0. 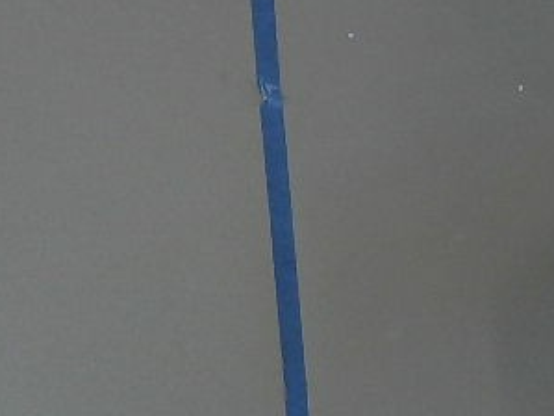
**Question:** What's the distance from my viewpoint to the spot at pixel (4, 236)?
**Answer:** 38.2 centimetres

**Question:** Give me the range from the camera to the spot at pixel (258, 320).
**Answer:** 38.5 centimetres

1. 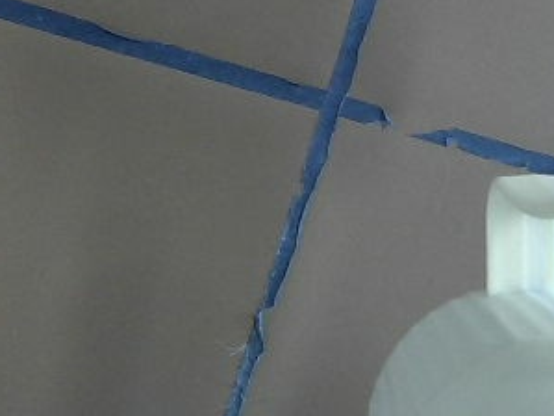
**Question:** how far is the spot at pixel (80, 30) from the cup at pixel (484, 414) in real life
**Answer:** 27.7 centimetres

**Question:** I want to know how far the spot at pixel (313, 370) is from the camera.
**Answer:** 43.1 centimetres

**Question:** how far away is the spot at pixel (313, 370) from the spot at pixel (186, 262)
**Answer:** 8.4 centimetres

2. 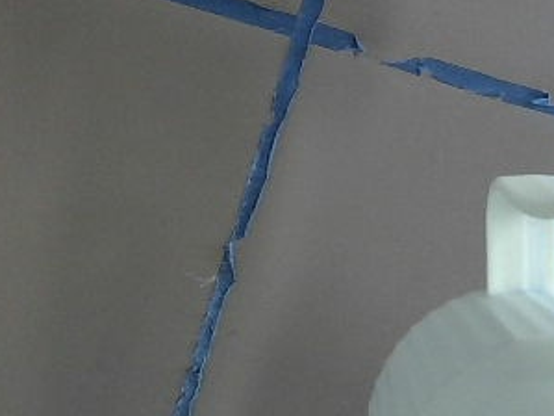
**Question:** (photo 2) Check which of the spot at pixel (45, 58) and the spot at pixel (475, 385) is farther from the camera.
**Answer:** The spot at pixel (45, 58)

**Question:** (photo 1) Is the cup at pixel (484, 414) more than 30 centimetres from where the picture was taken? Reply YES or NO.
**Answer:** NO

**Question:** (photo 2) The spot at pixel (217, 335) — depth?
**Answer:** 42.7 centimetres

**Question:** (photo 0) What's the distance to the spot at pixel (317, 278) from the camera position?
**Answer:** 38.2 centimetres

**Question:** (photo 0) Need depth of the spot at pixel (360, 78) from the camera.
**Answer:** 36.9 centimetres

